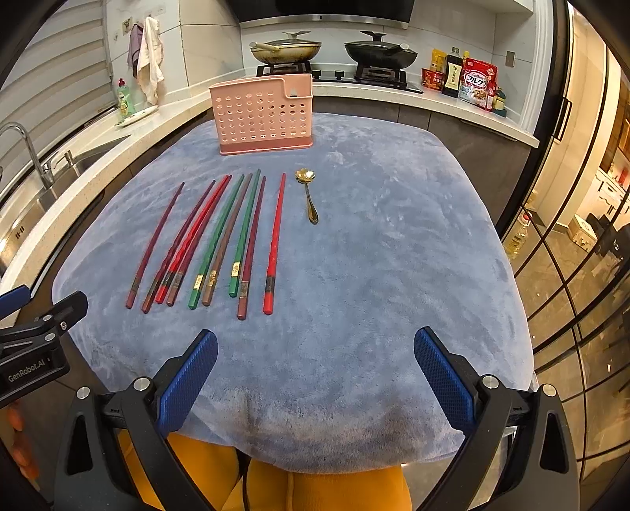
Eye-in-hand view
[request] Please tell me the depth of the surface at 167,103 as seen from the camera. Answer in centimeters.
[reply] 72.8 cm, roughly.
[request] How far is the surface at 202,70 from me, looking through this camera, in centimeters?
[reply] The surface at 202,70 sits about 72.5 cm away.
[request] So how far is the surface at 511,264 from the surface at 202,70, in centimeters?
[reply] I get 192.2 cm.
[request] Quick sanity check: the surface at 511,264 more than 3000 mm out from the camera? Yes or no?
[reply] no
